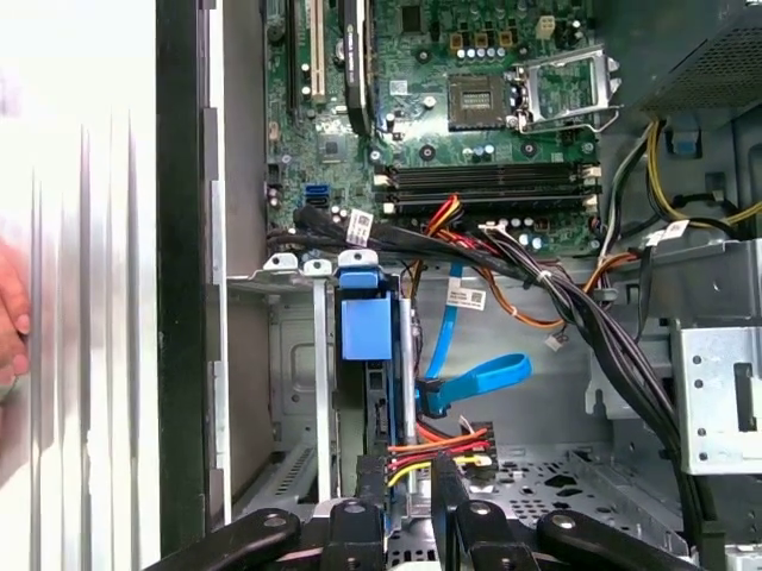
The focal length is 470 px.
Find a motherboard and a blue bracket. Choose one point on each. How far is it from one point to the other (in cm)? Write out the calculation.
Motherboard: pixel (403, 104), depth: about 35.3 cm
Blue bracket: pixel (504, 371), depth: about 22.9 cm
Gap in the image plane: about 18.4 cm
Depth gap = 35.3 - 22.9 = 12.4 cm
Distance = sqrt(gap in the image plane^2 + depth gap^2) = sqrt(18.4^2 + 12.4^2) = 22.2 cm
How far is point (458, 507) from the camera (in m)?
0.11
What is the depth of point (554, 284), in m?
0.28
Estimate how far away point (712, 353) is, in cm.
19.6
